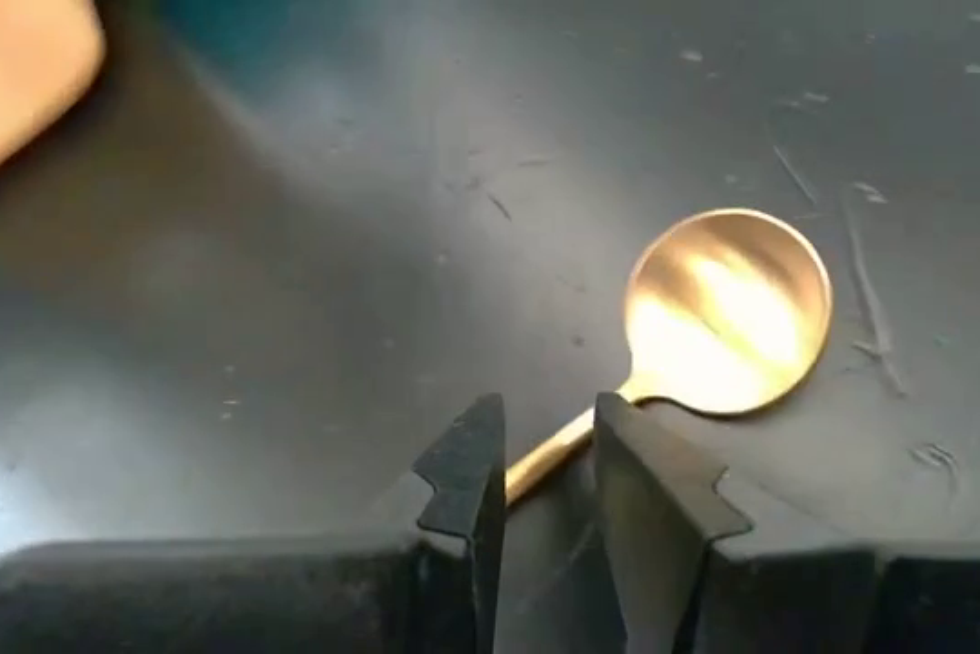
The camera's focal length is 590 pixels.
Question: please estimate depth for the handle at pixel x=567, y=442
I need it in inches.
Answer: Roughly 5.0 in.

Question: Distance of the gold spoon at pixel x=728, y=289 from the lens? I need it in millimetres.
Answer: The gold spoon at pixel x=728, y=289 sits about 122 mm away.

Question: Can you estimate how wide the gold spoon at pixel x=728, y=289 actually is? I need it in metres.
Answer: Best guess: 0.041 m.

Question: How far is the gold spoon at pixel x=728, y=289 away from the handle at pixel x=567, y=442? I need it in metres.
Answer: Around 0.046 m.

